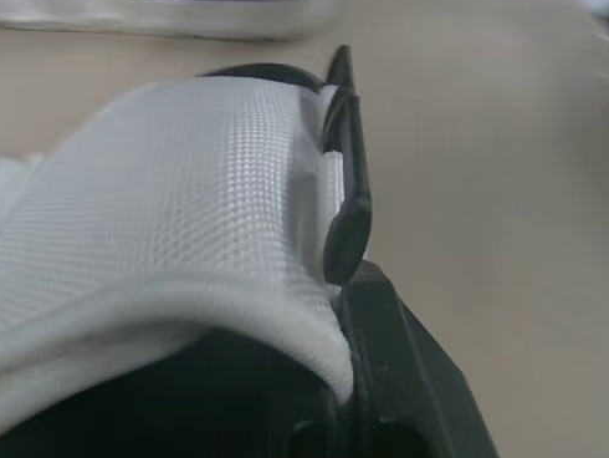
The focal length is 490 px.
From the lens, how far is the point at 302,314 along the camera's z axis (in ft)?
0.20

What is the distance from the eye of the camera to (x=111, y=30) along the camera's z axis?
0.945 ft

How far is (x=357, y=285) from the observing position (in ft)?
0.23

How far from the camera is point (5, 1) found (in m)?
0.27

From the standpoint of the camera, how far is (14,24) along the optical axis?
283mm

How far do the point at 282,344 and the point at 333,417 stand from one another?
0.034 ft

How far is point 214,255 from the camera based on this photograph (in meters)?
0.06

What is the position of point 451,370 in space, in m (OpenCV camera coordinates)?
(0.019, 0.018, 0.062)

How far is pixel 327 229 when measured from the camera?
0.07 m

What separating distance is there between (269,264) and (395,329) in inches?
0.74

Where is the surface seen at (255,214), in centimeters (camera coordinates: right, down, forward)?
(-0.7, -0.2, 6.9)

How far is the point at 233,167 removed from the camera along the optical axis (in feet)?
0.26

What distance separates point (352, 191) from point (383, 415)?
0.03 m

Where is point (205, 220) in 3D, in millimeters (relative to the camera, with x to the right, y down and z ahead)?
(-14, -1, 67)

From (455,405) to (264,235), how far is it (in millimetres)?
32

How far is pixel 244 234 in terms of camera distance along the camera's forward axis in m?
0.07

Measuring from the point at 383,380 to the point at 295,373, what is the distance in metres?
0.01
